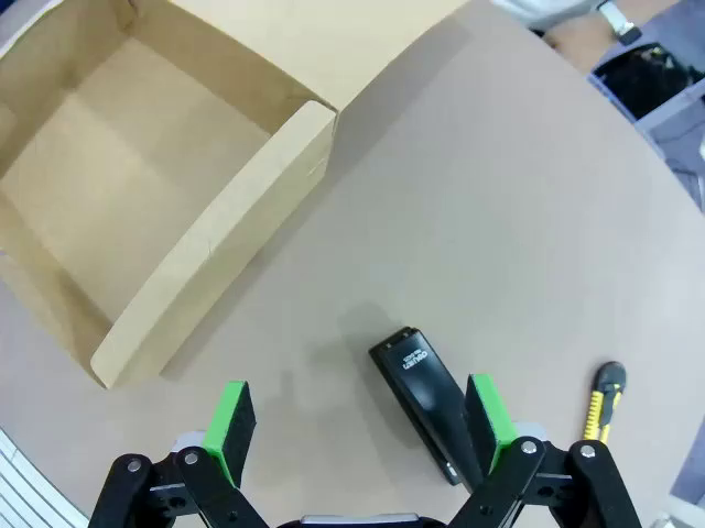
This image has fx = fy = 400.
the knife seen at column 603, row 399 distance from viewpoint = 27.3 cm
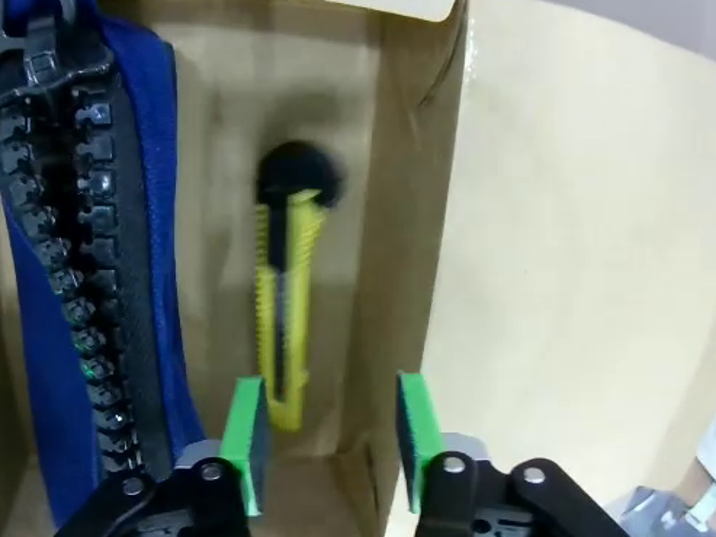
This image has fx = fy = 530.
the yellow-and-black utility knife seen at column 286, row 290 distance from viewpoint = 22.3 cm
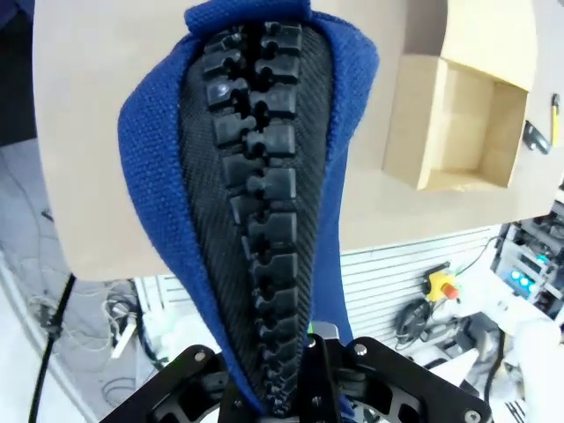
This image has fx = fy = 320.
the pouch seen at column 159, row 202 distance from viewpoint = 6.2 cm
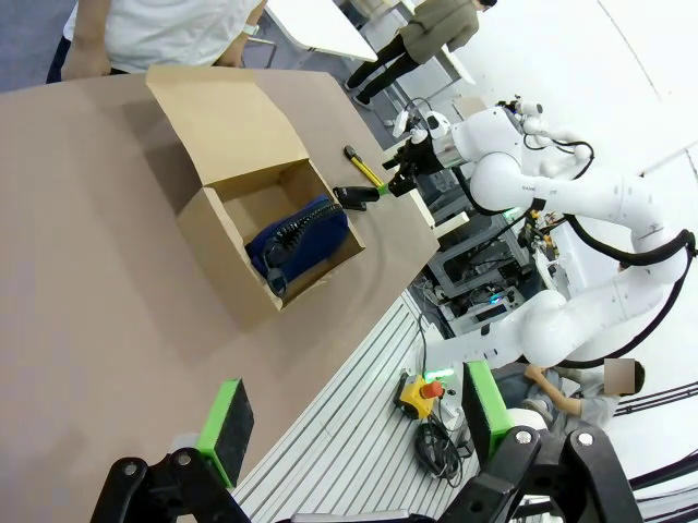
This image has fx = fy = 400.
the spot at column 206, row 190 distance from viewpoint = 45.7 cm
